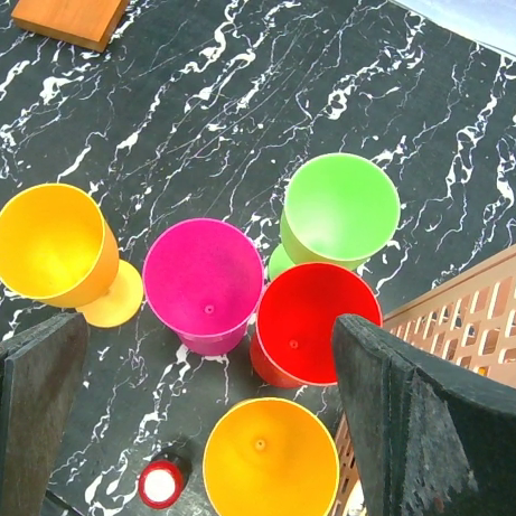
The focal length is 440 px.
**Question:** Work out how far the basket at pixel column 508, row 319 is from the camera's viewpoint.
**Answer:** 21 cm.

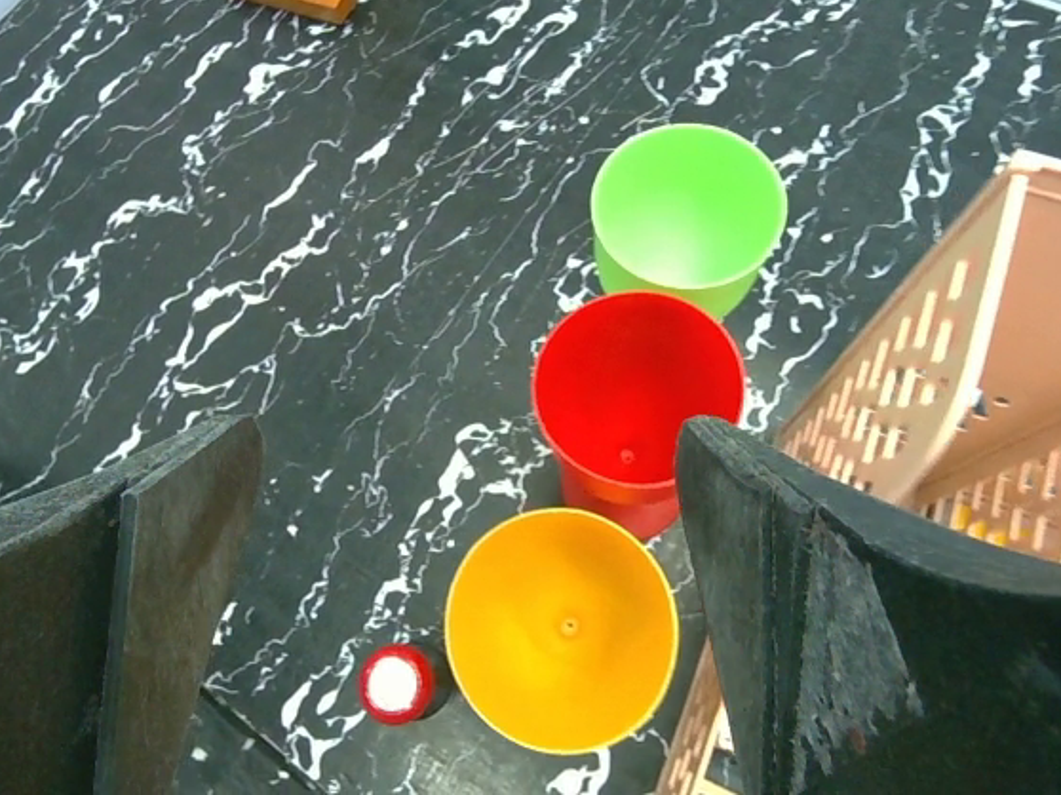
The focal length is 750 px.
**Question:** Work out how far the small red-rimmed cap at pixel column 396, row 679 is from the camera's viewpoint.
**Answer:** 35 cm.

